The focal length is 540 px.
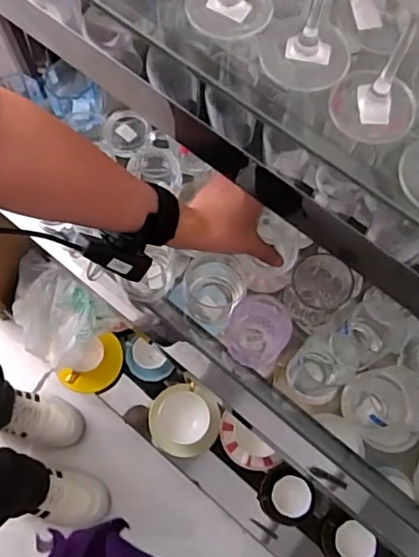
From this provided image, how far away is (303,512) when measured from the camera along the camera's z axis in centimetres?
100.7

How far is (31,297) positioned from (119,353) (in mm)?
230

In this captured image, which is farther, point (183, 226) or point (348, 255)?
point (183, 226)

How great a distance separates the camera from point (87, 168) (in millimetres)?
413

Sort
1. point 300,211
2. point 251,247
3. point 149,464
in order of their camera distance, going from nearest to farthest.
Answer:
point 300,211 < point 251,247 < point 149,464

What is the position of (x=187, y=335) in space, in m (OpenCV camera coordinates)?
(-0.029, 0.074, 0.702)

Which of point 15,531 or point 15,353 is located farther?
point 15,531

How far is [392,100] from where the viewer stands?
0.397 metres

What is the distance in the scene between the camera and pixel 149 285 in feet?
2.293

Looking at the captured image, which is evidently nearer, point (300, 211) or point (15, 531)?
point (300, 211)

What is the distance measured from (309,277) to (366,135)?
319mm

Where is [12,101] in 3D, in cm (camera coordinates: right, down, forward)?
(-13.3, -11.9, 35.9)

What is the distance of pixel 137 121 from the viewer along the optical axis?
0.782 metres

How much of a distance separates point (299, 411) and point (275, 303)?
0.461 ft

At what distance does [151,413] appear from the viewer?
110.7cm

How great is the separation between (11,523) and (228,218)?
139.8cm

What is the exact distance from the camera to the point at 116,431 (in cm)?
142.4

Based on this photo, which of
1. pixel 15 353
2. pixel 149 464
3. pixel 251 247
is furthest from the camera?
pixel 149 464

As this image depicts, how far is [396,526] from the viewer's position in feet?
2.141

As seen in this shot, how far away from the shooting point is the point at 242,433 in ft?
3.549

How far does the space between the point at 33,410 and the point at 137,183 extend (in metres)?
0.820

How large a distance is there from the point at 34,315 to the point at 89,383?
0.190 m

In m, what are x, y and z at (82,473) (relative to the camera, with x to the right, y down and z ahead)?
(-0.280, 0.431, 1.173)
